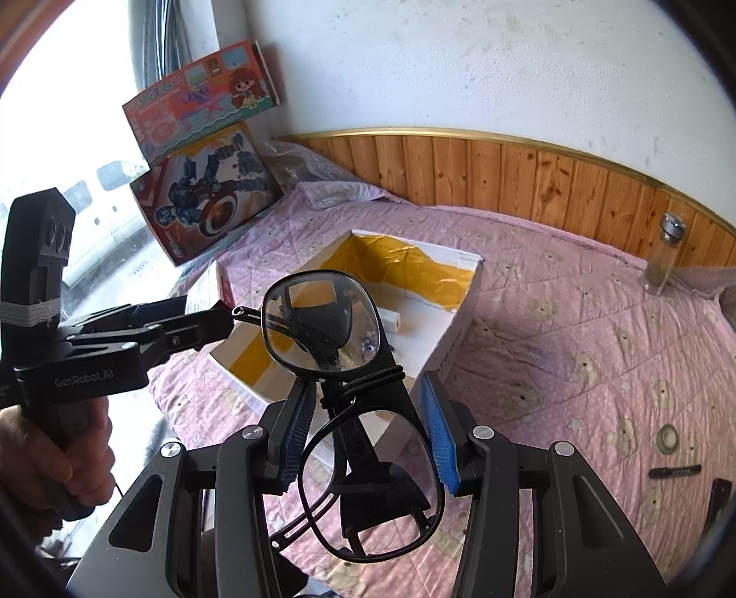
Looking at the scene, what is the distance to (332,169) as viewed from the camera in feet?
2.749

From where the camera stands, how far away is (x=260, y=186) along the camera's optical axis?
0.857 meters

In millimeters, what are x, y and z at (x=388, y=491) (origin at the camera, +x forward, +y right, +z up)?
(98, 10, -77)

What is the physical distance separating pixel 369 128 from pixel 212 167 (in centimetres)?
50.8

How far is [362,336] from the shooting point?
131mm

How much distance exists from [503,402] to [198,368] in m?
0.495

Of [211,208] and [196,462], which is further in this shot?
[211,208]

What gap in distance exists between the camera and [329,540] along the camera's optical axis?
0.227 meters

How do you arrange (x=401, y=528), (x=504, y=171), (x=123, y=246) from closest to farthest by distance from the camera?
(x=401, y=528) → (x=504, y=171) → (x=123, y=246)

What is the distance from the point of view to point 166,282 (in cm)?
66.9

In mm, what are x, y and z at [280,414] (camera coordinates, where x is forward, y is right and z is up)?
(84, -27, -35)

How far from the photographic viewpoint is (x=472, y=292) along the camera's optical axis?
334mm

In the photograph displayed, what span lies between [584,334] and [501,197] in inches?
16.52

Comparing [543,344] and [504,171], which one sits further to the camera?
[504,171]

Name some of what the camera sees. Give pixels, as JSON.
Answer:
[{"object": "glasses", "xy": [341, 368]}, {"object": "black pen", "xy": [674, 470]}]

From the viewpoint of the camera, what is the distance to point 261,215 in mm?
857

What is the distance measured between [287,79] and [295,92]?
0.205ft

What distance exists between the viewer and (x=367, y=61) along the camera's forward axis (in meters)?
0.566
